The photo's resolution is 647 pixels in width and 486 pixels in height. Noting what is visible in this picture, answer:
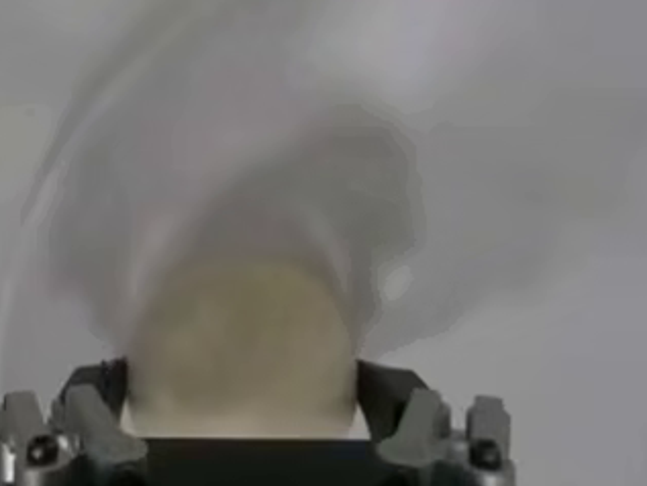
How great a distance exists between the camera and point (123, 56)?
0.23 meters

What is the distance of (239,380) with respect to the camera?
0.22m

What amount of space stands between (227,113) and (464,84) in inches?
3.34

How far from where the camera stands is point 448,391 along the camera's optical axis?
9.99 inches

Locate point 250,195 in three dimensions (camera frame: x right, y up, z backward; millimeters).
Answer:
(-27, 17, -237)

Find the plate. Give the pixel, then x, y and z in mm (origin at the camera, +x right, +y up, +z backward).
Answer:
(568, 146), at (86, 35, -256)

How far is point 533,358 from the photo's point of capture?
0.848ft

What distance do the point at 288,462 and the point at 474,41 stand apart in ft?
0.53

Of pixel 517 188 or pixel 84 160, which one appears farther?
pixel 517 188

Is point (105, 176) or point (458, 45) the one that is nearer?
point (105, 176)

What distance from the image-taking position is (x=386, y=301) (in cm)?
24.9

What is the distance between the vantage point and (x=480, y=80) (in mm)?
248

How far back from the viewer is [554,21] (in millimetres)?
246

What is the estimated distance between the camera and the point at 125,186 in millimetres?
224

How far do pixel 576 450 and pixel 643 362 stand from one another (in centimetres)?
4.0

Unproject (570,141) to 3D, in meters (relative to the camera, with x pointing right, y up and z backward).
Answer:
(0.087, 0.037, -0.256)

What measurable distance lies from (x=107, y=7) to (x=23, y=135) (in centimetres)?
5.7
